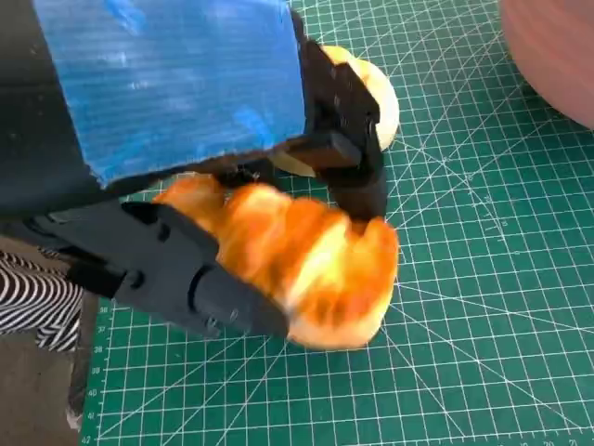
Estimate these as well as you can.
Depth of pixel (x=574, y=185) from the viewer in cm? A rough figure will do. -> It's about 19 centimeters away.
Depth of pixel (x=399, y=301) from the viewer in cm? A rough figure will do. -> It's about 18 centimeters away.
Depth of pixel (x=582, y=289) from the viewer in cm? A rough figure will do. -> It's about 17 centimeters away.
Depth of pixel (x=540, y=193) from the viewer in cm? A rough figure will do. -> It's about 19 centimeters away.
